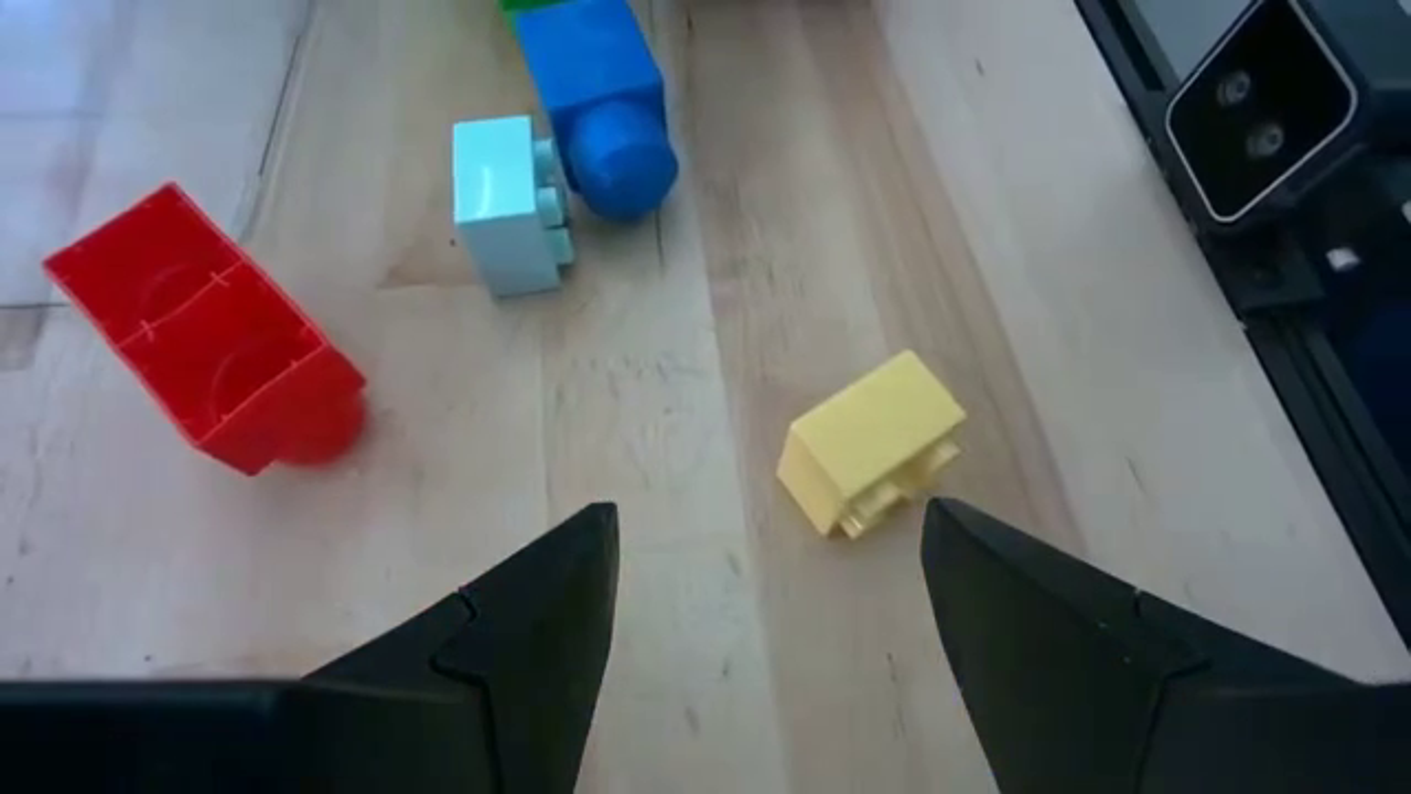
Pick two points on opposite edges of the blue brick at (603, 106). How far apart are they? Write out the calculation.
Physical span ≈ 3.0 cm
Edges: (553, 124), (663, 85)
Span in pixels = √((663 - 553)² + (124 - 85)²) = 117 px
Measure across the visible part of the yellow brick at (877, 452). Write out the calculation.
Physical span ≈ 2.5 cm
Edges: (838, 396), (908, 497)
Span in pixels = √((908 - 838)² + (497 - 396)²) = 123 px
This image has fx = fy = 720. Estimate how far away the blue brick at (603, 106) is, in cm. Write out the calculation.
Distance = focal length · physical span / span in pixels = 720 · 3.0 / 117 = 18.5 cm
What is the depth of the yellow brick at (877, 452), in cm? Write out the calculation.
Distance = focal length · physical span / span in pixels = 720 · 2.5 / 123 = 14.6 cm
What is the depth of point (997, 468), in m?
0.173
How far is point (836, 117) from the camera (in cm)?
22.0
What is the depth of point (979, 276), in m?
0.196
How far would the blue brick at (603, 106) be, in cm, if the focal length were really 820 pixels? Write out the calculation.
Distance = focal length · physical span / span in pixels = 820 · 3.0 / 117 = 21.0 cm
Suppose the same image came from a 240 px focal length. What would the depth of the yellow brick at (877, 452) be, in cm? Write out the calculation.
Distance = focal length · physical span / span in pixels = 240 · 2.5 / 123 = 4.9 cm
